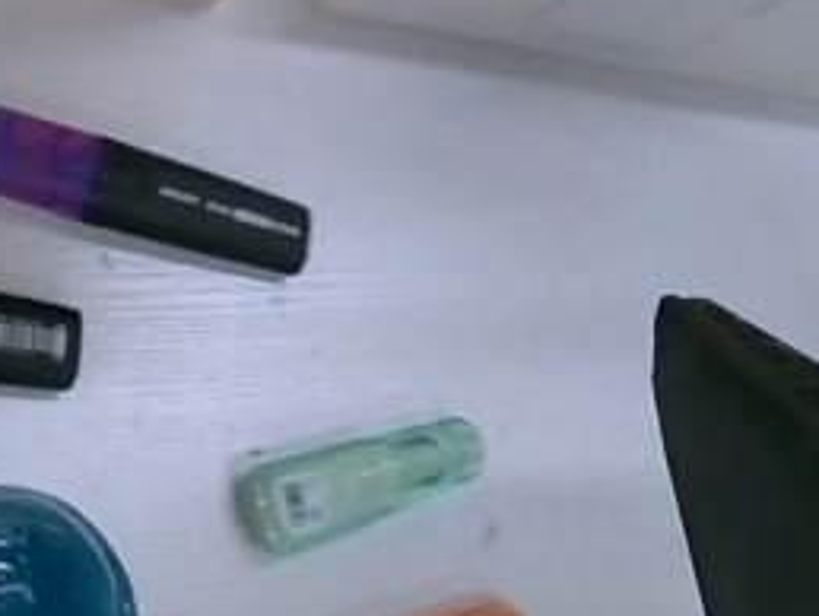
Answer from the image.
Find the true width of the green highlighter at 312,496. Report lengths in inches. Approximately 1.0 in.
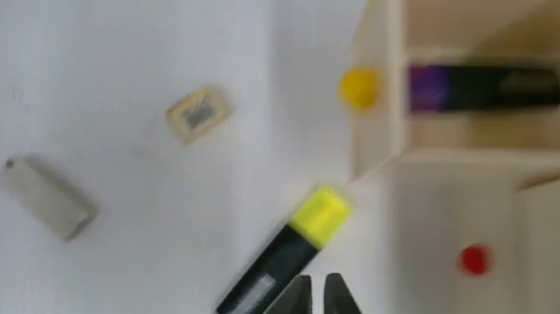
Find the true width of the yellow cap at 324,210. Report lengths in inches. Approximately 1.4 in.
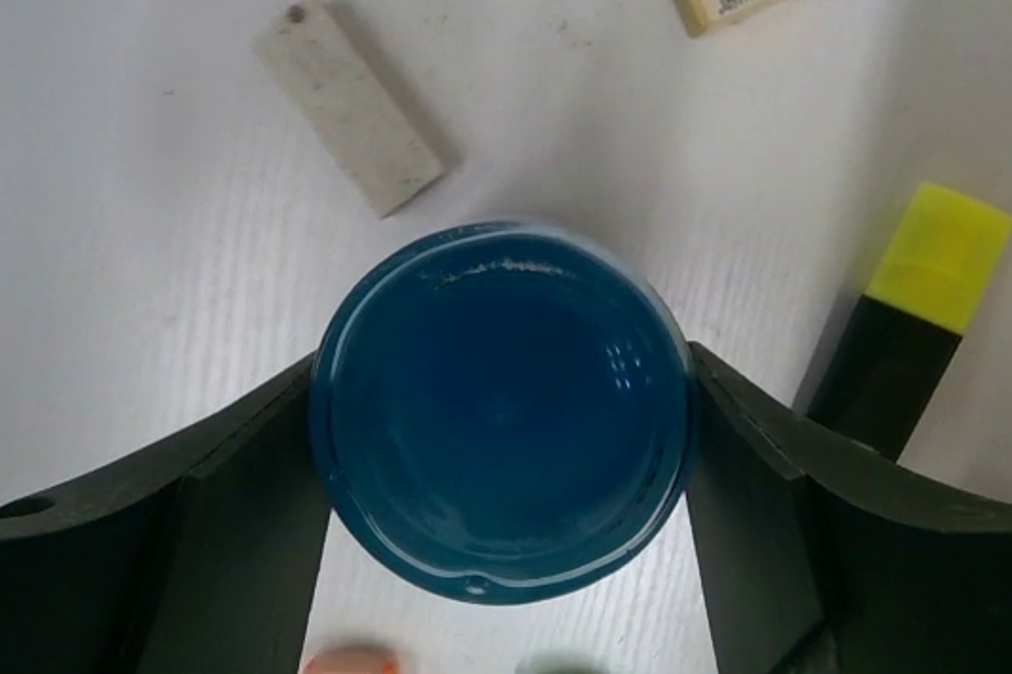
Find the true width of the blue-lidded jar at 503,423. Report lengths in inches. Approximately 2.5 in.
